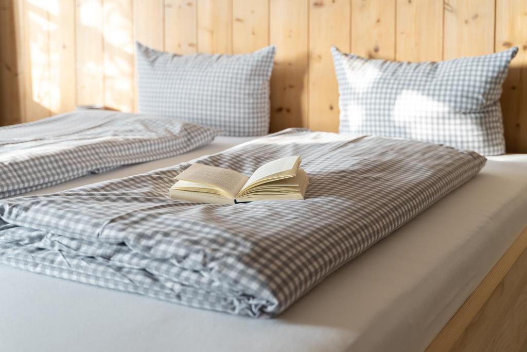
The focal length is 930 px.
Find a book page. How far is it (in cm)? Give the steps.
Location: (214, 178)
Opposite edges: (174, 177), (244, 183)
Apparent size = sqrt((244 - 174)^2 + (183 - 177)^2) = 70 px
Actual size ≈ 11.8 cm
Depth = focal length * actual size / apparent size = 930 * 11.8 / 70 = 156.8 cm
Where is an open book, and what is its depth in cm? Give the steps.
Location: (241, 184)
Opposite edges: (170, 189), (308, 179)
Apparent size = sqrt((308 - 170)^2 + (189 - 179)^2) = 138 px
Actual size ≈ 22.4 cm
Depth = focal length * actual size / apparent size = 930 * 22.4 / 138 = 151.0 cm
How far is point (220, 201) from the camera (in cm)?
149.1
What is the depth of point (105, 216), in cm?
133.1
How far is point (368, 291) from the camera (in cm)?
126.3
